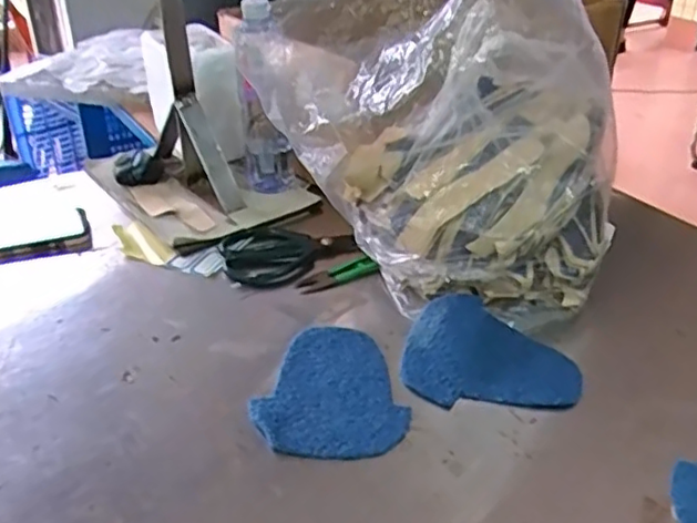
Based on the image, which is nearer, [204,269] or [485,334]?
[485,334]

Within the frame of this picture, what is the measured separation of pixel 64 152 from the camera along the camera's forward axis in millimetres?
2237

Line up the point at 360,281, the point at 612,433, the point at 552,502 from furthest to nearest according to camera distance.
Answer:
the point at 360,281 → the point at 612,433 → the point at 552,502

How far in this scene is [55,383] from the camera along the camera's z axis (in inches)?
24.66

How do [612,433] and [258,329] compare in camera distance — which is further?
[258,329]

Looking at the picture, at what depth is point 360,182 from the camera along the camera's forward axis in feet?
2.28

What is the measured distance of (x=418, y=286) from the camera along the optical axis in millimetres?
722

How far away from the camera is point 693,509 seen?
1.507ft

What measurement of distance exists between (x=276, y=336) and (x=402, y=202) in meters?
0.18

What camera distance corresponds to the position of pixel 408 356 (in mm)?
644

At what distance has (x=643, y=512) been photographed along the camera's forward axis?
19.92 inches

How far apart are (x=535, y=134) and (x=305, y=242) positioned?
0.28 metres

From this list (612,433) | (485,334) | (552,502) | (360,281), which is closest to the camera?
(552,502)

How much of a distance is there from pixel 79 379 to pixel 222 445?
6.49 inches

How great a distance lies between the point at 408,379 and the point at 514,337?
114 millimetres

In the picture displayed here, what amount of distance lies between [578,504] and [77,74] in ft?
4.06

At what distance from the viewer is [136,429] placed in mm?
579

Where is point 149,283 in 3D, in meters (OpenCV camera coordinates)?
(-0.219, 0.024, 0.777)

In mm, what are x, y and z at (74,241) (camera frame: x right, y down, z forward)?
(-328, -25, 845)

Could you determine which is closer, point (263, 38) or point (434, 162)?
point (434, 162)

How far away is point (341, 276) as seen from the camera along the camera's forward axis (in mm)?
774

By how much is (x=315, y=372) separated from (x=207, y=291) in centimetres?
19.4

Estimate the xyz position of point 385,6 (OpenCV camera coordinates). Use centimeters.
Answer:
(3.9, -27.1, 74.7)
